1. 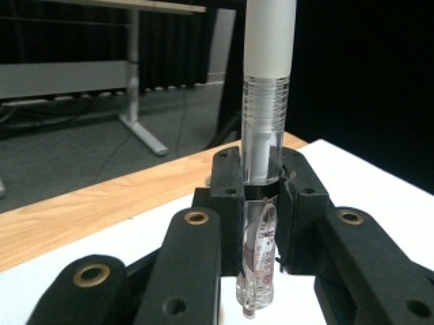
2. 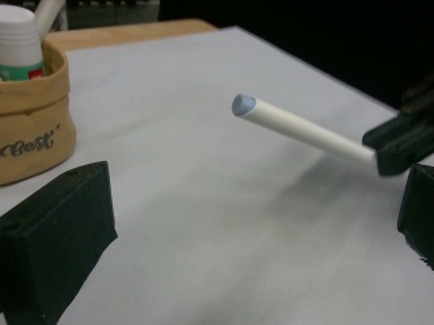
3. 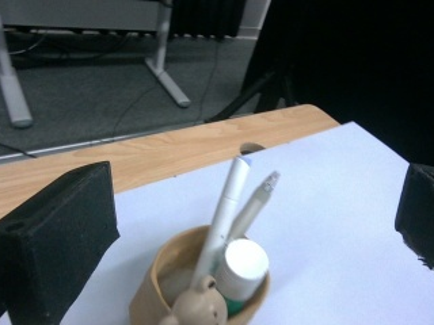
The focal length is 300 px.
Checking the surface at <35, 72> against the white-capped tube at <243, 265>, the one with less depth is the white-capped tube at <243, 265>.
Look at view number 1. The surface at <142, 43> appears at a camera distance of 2.07 m.
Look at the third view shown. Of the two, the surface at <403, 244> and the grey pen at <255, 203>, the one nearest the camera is the grey pen at <255, 203>.
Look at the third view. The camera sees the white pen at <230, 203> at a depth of 0.18 m.
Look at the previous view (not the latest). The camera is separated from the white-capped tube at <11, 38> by 0.16 m.
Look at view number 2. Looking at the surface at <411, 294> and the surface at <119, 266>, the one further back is the surface at <411, 294>.
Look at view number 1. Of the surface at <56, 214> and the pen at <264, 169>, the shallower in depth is the pen at <264, 169>.
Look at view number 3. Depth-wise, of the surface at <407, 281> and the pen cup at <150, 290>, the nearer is the pen cup at <150, 290>.
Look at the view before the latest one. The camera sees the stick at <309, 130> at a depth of 0.16 m.
